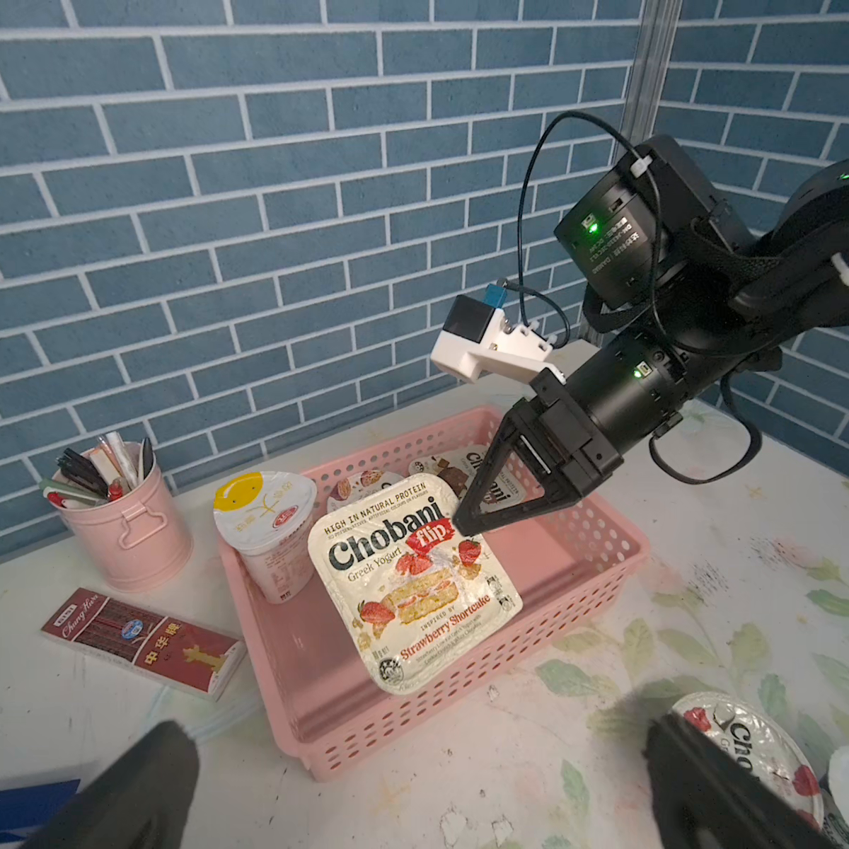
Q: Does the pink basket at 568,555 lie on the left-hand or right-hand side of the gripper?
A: right
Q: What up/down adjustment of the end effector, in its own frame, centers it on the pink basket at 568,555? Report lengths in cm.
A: down 22.8
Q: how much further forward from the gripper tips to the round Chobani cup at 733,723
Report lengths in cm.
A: 16.0
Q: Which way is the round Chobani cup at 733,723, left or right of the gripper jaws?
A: right
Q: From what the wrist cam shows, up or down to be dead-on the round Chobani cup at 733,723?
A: down
